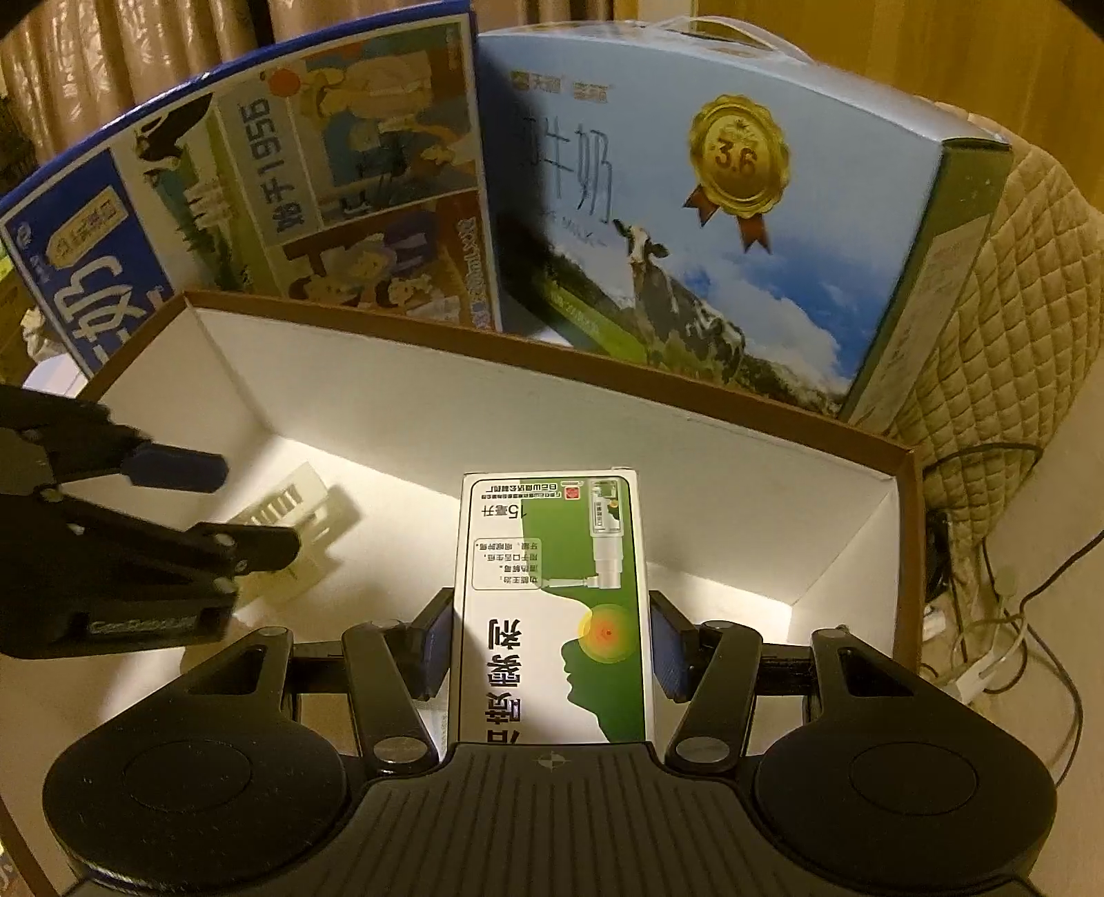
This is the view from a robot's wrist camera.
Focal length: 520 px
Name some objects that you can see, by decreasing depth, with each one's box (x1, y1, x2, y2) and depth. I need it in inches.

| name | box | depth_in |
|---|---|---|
| white plastic part | [923, 606, 947, 642] | 17.9 |
| white plastic part | [230, 464, 334, 609] | 9.5 |
| blue milk carton box | [0, 0, 497, 373] | 8.2 |
| white open box | [0, 293, 923, 897] | 6.9 |
| blue milk carton box | [478, 19, 1012, 431] | 6.8 |

